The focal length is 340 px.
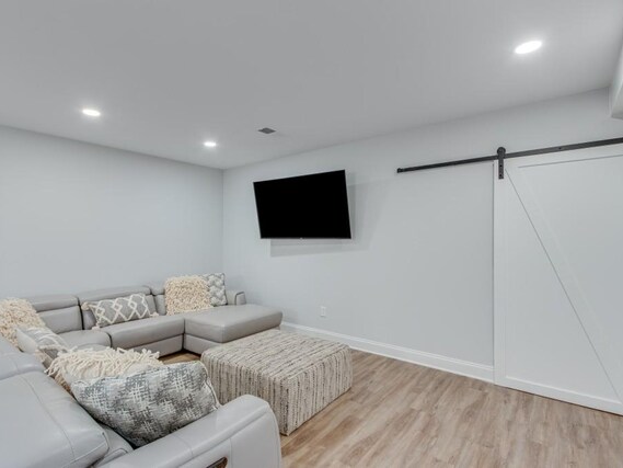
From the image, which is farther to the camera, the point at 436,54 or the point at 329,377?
the point at 329,377

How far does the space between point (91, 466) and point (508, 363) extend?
123 inches

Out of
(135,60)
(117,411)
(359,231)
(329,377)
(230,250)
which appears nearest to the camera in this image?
(117,411)

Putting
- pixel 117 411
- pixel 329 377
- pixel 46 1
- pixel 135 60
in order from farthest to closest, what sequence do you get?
pixel 329 377
pixel 135 60
pixel 46 1
pixel 117 411

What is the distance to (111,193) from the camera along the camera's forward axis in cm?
403

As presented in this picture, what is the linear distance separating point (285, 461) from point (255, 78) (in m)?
2.48

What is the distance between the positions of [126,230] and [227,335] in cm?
198

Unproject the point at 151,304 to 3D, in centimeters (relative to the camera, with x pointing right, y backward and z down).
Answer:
(-191, -392, 84)

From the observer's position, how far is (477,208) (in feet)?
10.4

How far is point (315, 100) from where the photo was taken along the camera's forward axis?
2772 mm

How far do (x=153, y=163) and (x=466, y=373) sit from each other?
445 centimetres

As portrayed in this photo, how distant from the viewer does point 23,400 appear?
1.13 meters

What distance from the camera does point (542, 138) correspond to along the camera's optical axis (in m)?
2.89

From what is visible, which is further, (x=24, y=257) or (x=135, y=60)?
(x=24, y=257)

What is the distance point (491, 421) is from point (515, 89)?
248 cm

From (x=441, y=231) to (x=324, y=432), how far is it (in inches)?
83.4

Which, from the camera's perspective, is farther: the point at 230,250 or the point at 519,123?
the point at 230,250

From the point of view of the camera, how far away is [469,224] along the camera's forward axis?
3221 mm

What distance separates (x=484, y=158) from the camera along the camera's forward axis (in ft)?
10.2

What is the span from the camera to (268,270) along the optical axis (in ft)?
15.8

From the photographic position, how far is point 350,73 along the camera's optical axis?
2.34 m

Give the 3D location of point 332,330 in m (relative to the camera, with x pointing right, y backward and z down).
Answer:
(0.25, -4.18, 1.20)

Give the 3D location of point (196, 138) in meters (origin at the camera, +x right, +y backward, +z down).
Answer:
(-1.30, -3.72, -1.07)
